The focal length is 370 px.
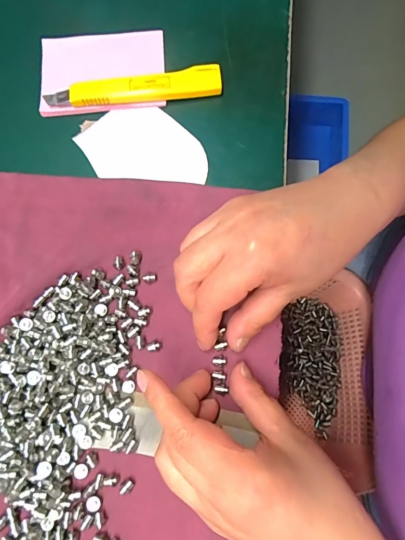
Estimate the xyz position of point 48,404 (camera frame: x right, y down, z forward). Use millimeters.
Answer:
(-98, 85, 237)

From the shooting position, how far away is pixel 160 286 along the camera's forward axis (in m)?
0.258

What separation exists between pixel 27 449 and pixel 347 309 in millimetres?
350

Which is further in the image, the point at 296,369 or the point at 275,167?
the point at 296,369

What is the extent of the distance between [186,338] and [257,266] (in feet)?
0.271

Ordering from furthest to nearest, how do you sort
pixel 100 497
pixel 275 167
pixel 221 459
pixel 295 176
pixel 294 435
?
pixel 295 176 > pixel 275 167 > pixel 100 497 > pixel 294 435 > pixel 221 459

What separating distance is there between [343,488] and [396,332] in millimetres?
107

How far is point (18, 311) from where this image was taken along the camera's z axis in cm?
25.5

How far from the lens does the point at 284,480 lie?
182 mm

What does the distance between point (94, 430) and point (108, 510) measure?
0.159 feet

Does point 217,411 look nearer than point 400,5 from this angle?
Yes

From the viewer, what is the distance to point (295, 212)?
0.206 metres

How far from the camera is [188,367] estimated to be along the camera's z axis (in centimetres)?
24.5

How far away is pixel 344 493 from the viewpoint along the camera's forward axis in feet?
0.640

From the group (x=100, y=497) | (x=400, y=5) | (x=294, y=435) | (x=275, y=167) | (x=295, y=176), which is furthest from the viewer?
(x=400, y=5)

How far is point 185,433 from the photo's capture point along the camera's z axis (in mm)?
183

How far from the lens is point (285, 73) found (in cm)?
28.8

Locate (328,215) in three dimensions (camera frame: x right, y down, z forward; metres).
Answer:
(0.070, -0.030, 0.207)

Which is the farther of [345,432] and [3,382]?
[345,432]

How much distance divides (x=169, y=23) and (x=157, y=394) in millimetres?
282

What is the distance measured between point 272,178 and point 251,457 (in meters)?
0.184

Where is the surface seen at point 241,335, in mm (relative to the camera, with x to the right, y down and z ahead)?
(25, 41, 233)

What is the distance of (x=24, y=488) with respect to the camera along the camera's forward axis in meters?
0.226
